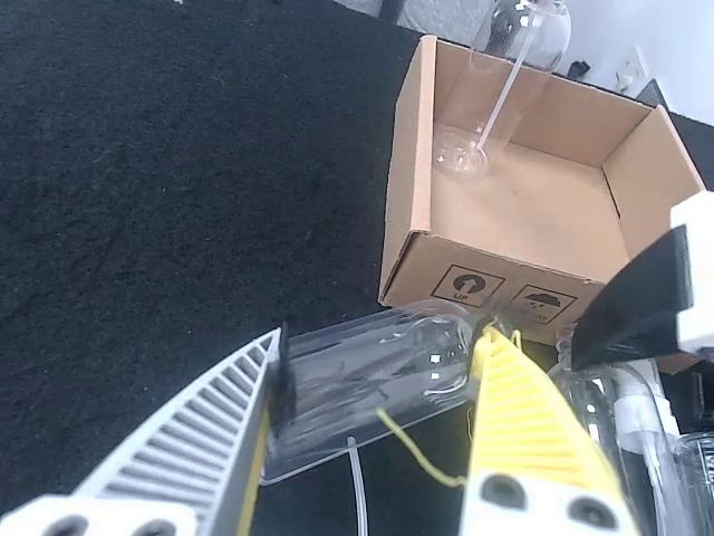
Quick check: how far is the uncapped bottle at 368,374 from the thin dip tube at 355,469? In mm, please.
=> ~38 millimeters
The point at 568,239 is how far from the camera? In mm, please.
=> ~292 millimeters
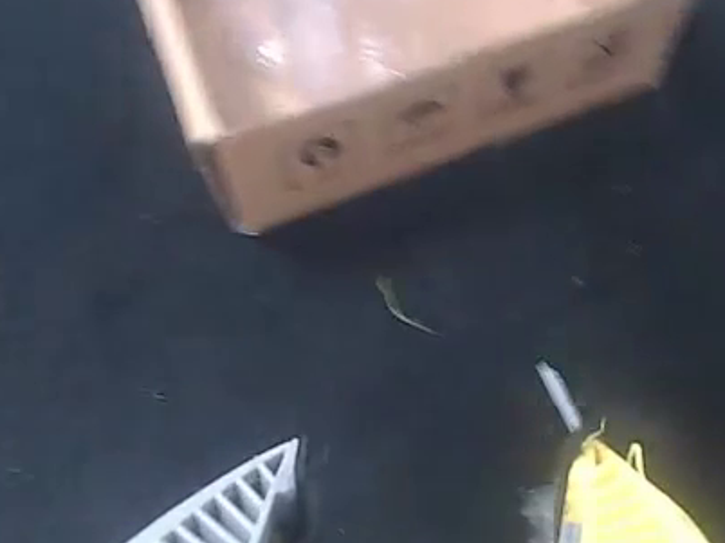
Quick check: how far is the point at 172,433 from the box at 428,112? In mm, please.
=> ~124 millimeters
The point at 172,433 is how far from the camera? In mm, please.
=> ~247 millimeters
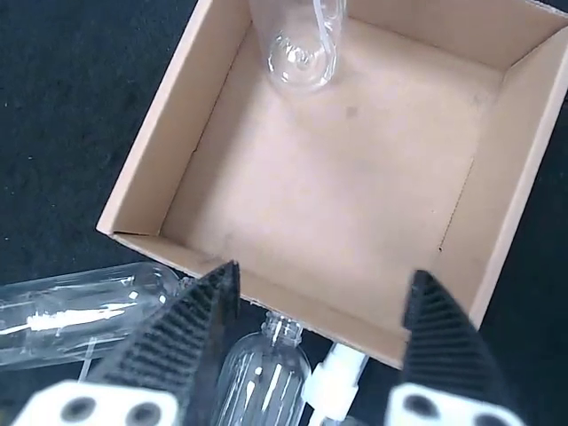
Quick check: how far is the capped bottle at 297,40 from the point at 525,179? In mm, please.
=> ~131 millimeters
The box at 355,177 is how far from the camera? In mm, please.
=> ~212 millimeters
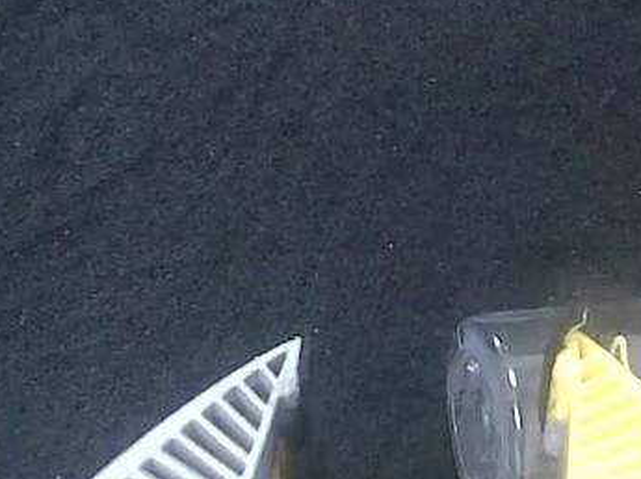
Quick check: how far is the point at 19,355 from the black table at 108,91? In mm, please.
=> ~65 millimeters
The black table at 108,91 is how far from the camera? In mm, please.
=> ~206 millimeters
